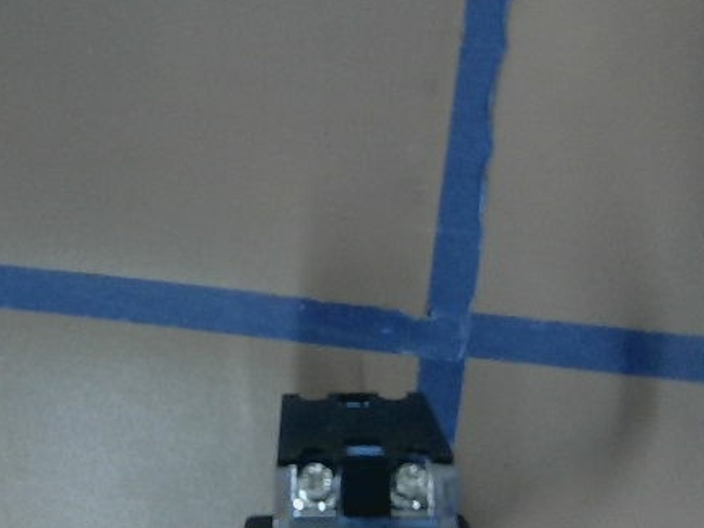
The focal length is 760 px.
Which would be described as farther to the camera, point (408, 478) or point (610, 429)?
point (610, 429)

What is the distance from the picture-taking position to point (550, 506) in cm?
16.9

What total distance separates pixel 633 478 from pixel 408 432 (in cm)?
6.2

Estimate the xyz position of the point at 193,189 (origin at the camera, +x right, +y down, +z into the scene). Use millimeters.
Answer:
(-35, -16, 165)

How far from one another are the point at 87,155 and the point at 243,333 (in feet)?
0.172

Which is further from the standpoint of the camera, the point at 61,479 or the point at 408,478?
the point at 61,479

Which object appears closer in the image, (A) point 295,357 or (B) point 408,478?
(B) point 408,478

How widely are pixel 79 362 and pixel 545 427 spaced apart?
105 millimetres

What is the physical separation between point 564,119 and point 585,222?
0.022 meters

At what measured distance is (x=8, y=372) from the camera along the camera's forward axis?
0.169 meters

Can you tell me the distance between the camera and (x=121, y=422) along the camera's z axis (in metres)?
0.170

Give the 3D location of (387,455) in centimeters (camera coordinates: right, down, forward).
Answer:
(0.6, 3.3, 12.8)

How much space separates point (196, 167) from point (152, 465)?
69 millimetres

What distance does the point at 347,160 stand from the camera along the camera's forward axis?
0.163 metres

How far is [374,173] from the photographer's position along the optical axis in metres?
0.163

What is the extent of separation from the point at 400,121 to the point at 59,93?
0.074 metres

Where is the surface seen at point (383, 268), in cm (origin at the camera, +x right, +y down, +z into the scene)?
(0.7, 0.1, 16.5)

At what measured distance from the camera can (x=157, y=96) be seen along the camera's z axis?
0.163m

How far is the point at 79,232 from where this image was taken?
0.166 metres

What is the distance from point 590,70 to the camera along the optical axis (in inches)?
6.33

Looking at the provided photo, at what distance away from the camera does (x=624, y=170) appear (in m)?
0.163
